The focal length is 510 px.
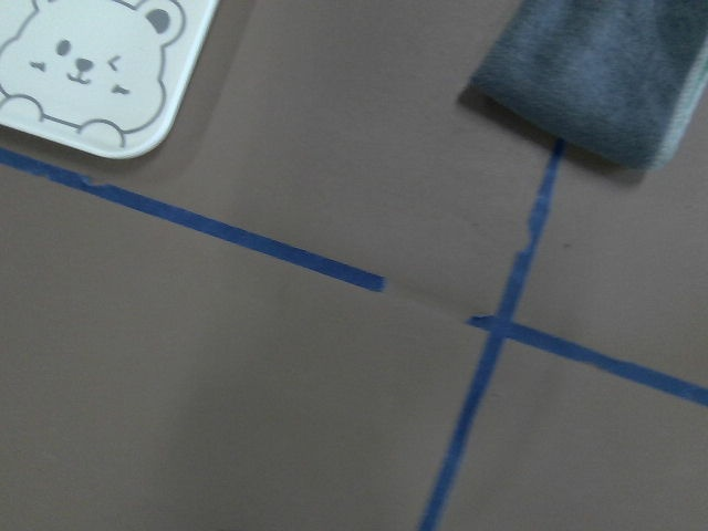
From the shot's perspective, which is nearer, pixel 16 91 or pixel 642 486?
pixel 642 486

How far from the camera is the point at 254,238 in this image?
31.0cm

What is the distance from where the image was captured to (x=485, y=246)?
0.304 meters

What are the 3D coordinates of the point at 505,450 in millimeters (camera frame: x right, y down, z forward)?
(86, 107, 293)

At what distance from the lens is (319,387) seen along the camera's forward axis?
0.302 m

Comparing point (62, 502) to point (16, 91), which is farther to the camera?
point (16, 91)

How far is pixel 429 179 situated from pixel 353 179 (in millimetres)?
46

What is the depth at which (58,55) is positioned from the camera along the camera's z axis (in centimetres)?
32.8

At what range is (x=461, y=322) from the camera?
300 millimetres

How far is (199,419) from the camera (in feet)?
0.998

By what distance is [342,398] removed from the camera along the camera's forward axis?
301 mm

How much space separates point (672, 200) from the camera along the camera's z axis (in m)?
0.301

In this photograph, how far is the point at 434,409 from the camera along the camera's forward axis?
0.297m

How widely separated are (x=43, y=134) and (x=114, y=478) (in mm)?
215

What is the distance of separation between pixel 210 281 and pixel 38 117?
153 mm

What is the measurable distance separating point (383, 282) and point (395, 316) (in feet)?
0.071

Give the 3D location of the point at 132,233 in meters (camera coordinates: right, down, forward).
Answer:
(-0.137, -0.018, 0.315)

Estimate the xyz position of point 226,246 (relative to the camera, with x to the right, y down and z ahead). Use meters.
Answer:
(-0.079, -0.011, 0.312)

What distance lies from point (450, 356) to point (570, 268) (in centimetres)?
8.7

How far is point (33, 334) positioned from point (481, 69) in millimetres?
315
